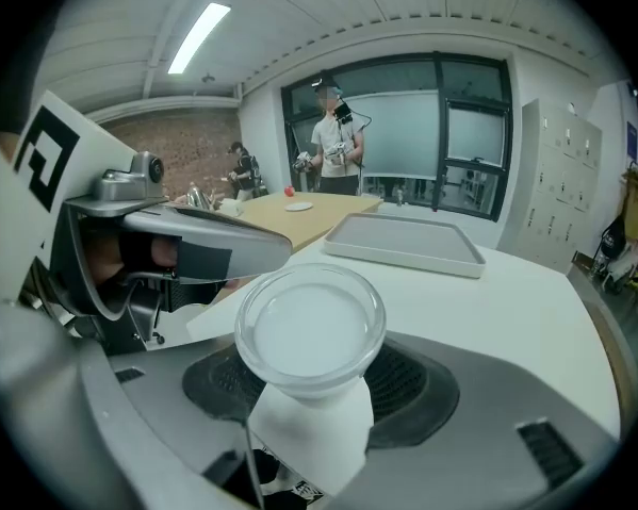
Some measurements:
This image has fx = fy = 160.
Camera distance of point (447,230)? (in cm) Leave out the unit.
42.4
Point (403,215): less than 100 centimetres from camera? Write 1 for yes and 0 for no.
0
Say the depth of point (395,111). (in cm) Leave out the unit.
160.9
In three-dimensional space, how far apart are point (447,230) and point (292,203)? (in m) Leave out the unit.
0.802
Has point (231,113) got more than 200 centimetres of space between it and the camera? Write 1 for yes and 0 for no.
1
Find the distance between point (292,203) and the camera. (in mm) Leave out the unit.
942
